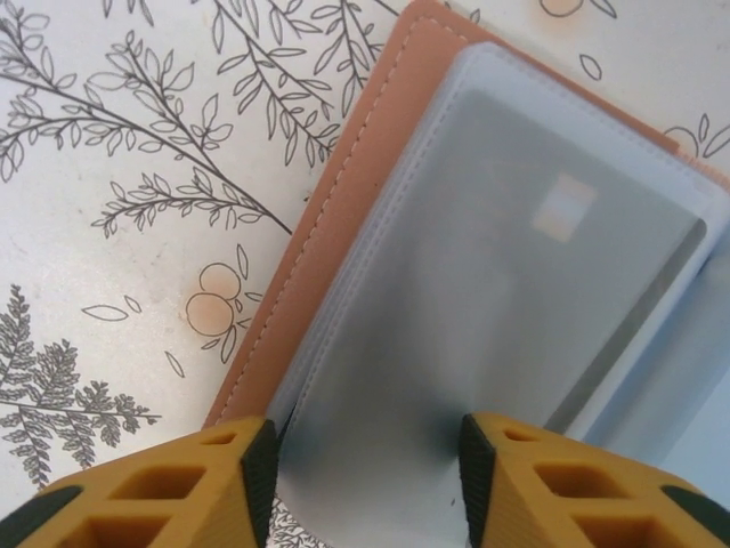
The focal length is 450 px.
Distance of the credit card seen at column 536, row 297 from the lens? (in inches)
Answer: approx. 3.4 inches
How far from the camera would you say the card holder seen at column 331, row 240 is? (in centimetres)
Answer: approx. 8.9 centimetres
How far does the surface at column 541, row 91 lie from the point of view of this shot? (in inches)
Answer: approx. 3.1 inches
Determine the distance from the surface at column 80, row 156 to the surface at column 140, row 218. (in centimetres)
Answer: approx. 1.6 centimetres
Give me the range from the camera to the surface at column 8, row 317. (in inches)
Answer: approx. 3.7 inches
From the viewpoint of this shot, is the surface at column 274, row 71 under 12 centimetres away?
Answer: yes
